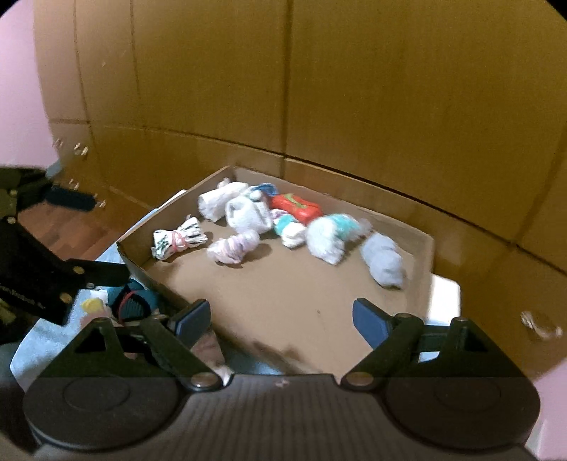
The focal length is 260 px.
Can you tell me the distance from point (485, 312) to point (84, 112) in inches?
40.74

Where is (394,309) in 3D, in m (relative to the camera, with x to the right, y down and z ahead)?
(0.120, 0.067, 0.253)

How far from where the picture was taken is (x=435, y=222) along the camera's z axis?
11.44 inches

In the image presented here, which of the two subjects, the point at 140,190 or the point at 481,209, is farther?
the point at 140,190

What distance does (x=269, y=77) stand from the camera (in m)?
0.282

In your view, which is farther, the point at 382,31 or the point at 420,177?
the point at 420,177

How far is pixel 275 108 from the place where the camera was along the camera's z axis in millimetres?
309

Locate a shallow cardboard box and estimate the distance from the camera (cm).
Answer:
(283, 304), 25.5 cm

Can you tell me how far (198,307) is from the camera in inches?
4.22

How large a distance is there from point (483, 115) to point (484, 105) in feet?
0.037

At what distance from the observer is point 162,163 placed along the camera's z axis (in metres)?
0.495

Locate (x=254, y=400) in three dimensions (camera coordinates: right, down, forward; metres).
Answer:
(-0.006, 0.034, 0.051)

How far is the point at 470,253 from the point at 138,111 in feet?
2.044

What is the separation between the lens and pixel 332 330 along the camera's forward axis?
0.235 metres

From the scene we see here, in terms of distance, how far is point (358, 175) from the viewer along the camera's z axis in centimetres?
31.1

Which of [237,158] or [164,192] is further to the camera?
[164,192]

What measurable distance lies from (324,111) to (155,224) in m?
0.242

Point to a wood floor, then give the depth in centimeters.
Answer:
(82, 231), 116.0 centimeters

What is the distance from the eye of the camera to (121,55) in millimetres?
351
